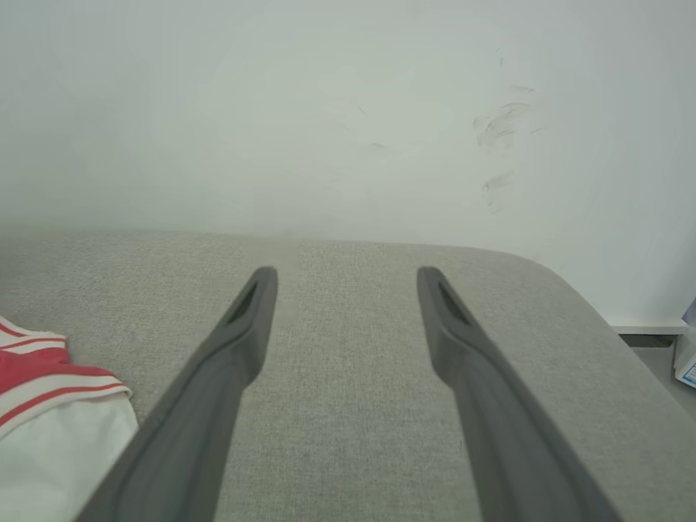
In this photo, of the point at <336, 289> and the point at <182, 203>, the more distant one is the point at <182, 203>.
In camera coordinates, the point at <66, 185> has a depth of 575 mm.
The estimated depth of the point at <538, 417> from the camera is 64 mm.
